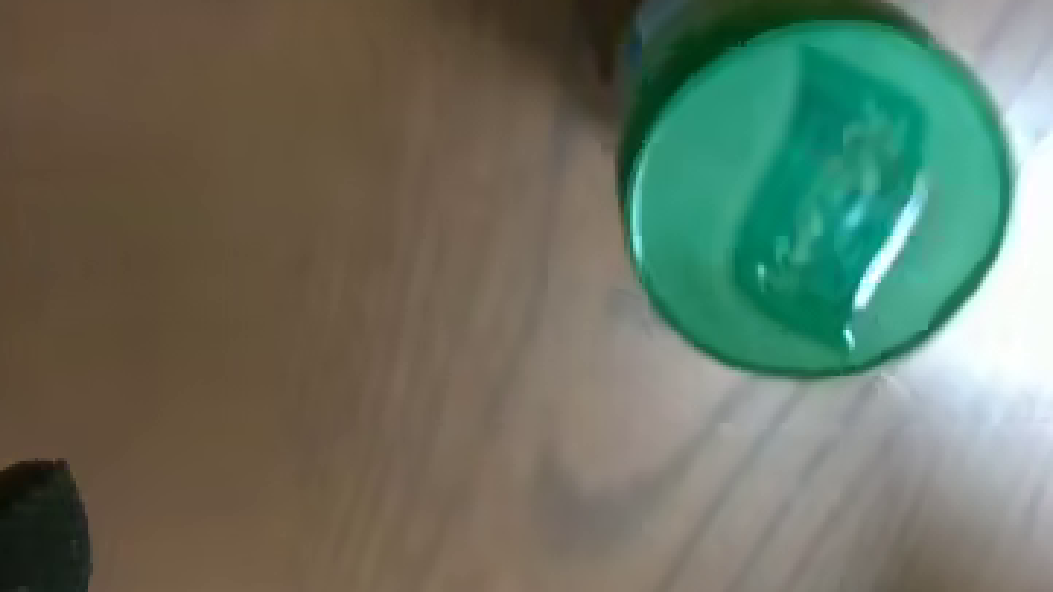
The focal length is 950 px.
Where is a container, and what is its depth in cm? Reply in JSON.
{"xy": [812, 161], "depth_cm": 15.1}
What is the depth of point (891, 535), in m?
0.288
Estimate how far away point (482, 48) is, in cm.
22.7
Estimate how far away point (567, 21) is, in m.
0.225
